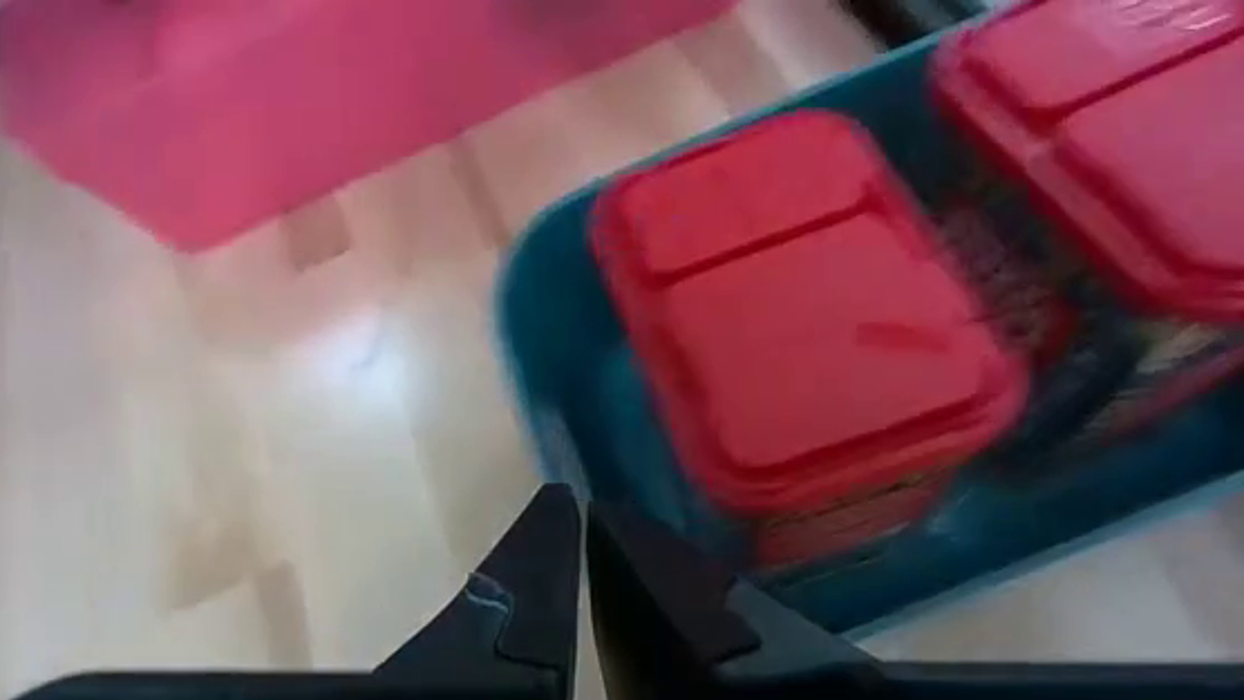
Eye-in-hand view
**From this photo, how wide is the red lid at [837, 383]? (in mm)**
47

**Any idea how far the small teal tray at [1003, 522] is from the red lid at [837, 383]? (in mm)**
87

